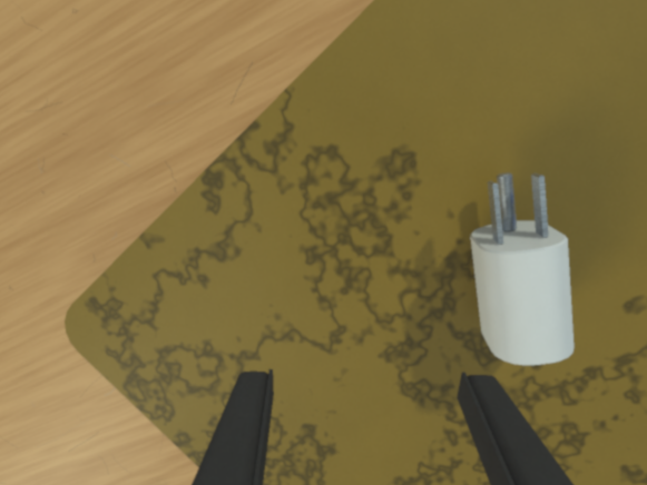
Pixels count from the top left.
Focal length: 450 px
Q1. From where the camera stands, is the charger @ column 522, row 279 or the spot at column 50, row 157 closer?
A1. charger @ column 522, row 279

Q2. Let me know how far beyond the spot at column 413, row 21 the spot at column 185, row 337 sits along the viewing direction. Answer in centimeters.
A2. 4.0

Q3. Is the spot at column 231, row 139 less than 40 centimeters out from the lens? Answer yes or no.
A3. yes

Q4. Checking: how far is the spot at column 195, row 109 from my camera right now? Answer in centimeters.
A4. 16.0

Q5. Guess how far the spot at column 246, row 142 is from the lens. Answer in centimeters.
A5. 16.1

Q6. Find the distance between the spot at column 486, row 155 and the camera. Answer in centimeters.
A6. 15.4

